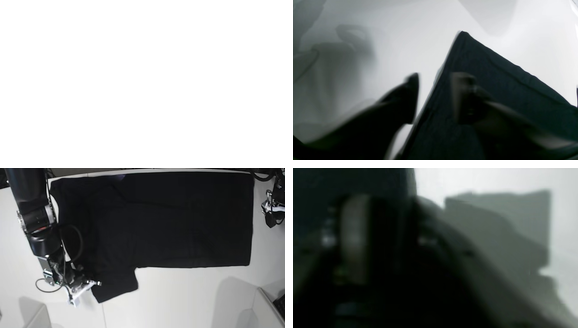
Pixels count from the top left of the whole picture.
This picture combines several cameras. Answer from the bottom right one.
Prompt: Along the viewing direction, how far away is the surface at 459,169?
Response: 120 millimetres.

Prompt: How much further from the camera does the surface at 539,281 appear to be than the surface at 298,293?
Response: 64 millimetres.

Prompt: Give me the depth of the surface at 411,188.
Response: 115 millimetres.

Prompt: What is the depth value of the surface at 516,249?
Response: 125 millimetres.

